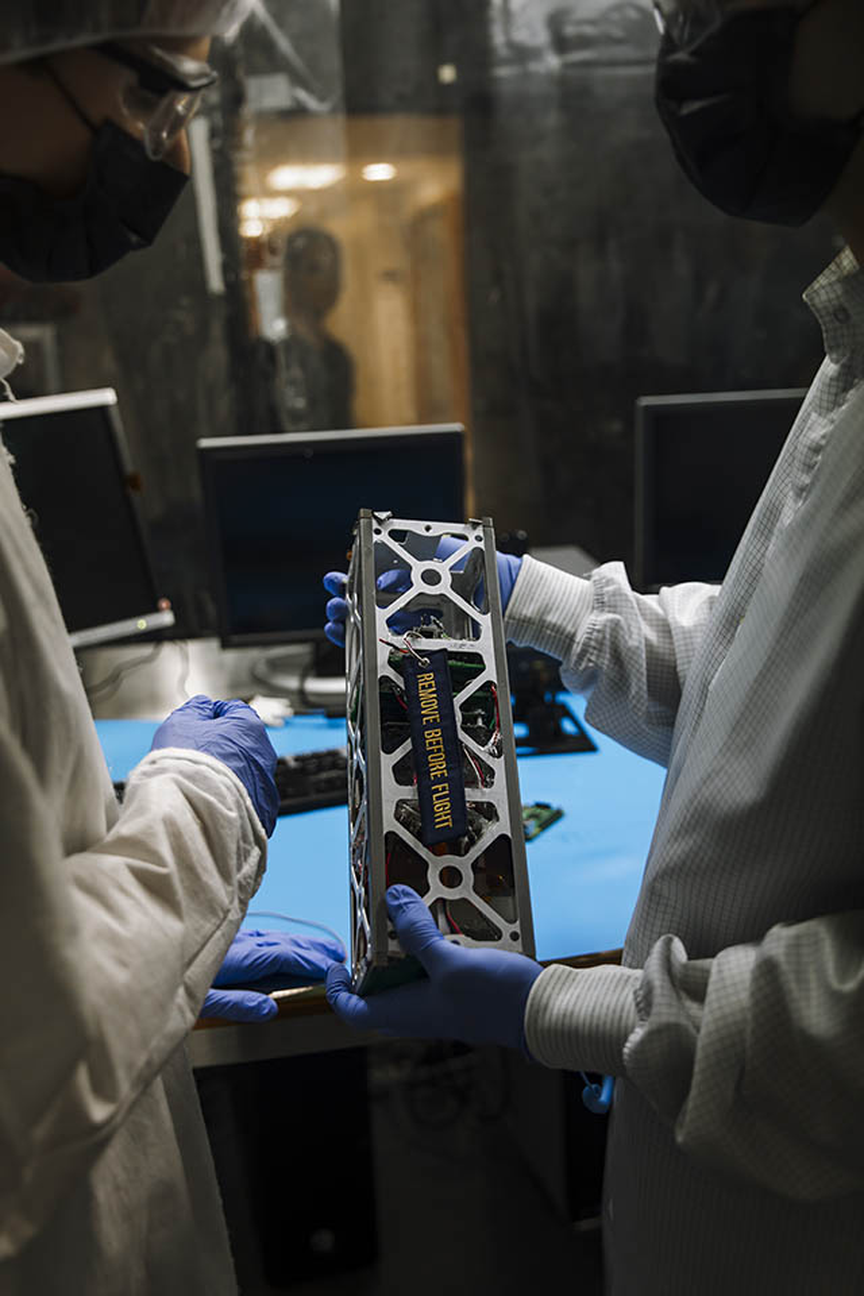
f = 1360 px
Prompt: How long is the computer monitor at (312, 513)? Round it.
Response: 0.4 m

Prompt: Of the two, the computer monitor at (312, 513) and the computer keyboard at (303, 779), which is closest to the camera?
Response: the computer keyboard

